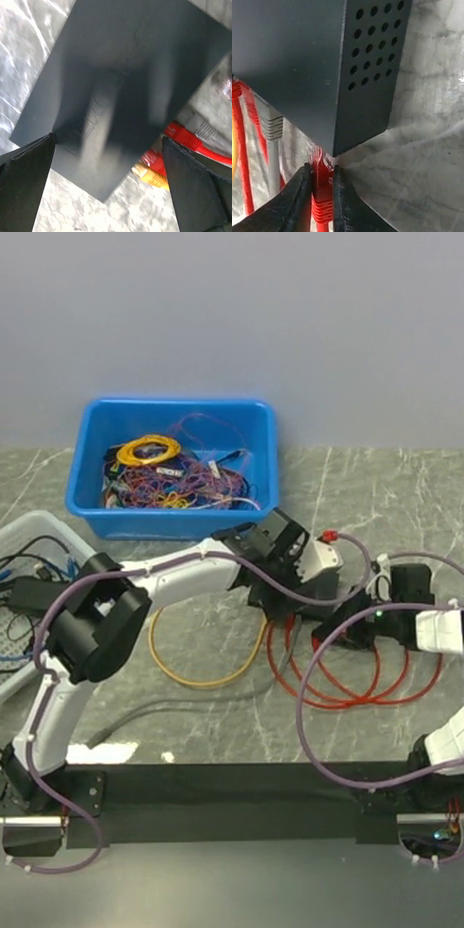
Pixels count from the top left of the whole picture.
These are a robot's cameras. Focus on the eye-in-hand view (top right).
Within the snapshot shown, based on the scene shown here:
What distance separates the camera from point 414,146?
0.112 meters

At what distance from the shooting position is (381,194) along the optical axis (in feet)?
0.440

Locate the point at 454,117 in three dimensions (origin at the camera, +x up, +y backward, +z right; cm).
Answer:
(0.0, -9.7, 3.0)

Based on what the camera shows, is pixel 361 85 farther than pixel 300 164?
No

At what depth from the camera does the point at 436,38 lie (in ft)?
0.306

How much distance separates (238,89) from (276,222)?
0.120 meters

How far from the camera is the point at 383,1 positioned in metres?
0.084

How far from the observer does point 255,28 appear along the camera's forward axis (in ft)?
0.370

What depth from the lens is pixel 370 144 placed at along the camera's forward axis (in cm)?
12.9

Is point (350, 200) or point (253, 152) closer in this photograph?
point (350, 200)

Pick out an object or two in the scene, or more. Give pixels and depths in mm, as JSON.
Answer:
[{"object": "red plug", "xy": [323, 196], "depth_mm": 104}]

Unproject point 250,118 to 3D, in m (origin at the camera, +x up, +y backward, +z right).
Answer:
(-0.002, -0.193, -0.056)

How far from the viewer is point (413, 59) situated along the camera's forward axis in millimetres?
101

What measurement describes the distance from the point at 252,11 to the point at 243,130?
111mm

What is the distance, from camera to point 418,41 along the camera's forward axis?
3.85 inches

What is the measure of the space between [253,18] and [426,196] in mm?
83

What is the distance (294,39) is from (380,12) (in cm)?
2.7
